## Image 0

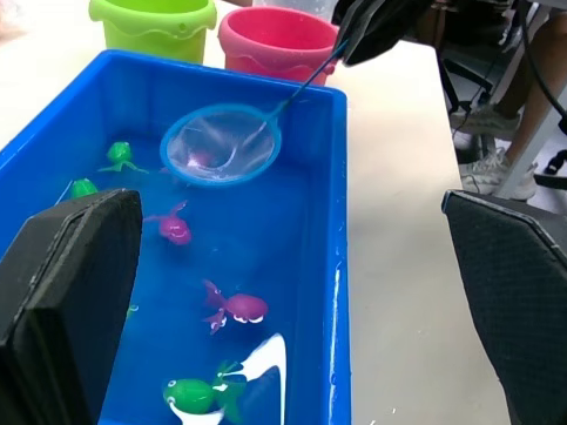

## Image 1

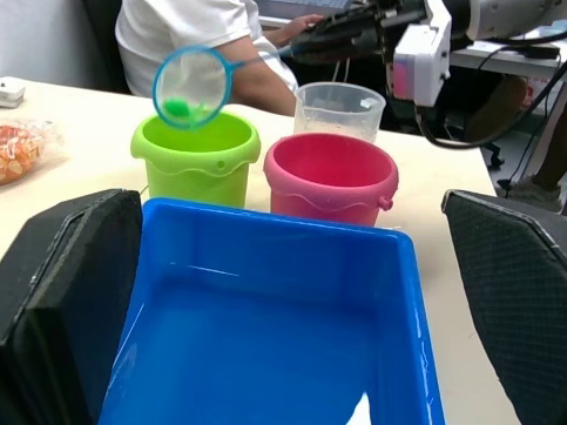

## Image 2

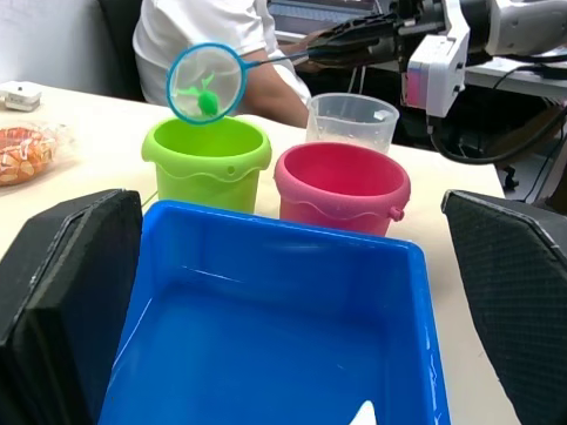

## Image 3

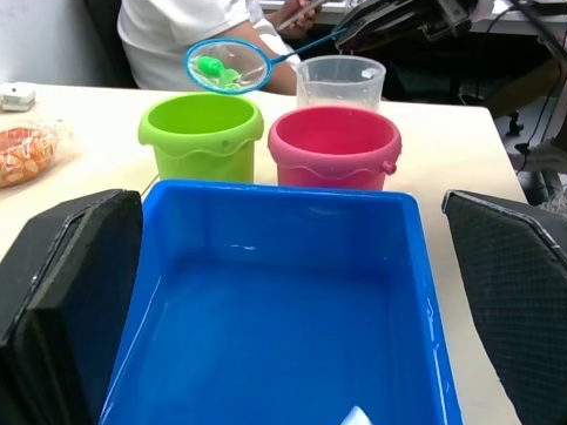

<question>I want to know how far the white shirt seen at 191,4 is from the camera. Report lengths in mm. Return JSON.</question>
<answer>{"answer_mm": 833}</answer>
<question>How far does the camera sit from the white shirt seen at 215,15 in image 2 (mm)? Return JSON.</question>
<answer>{"answer_mm": 826}</answer>
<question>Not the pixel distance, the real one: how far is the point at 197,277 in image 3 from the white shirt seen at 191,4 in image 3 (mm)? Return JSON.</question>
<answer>{"answer_mm": 667}</answer>
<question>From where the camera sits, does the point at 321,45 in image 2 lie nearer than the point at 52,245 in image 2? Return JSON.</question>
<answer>{"answer": false}</answer>
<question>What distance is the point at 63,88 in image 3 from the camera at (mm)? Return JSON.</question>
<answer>{"answer_mm": 740}</answer>
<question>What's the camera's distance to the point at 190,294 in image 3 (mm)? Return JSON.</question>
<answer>{"answer_mm": 317}</answer>
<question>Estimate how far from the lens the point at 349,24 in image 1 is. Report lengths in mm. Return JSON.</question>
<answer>{"answer_mm": 360}</answer>
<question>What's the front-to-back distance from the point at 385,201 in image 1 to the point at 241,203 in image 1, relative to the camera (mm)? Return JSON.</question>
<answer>{"answer_mm": 72}</answer>
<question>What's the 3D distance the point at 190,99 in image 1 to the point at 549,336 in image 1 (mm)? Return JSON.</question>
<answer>{"answer_mm": 357}</answer>
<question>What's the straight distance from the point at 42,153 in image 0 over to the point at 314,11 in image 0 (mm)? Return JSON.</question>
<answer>{"answer_mm": 287}</answer>
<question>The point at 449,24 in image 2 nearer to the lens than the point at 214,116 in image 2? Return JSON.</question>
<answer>{"answer": true}</answer>
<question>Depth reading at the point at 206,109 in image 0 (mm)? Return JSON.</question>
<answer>{"answer_mm": 326}</answer>
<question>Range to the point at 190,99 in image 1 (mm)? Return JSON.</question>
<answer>{"answer_mm": 385}</answer>
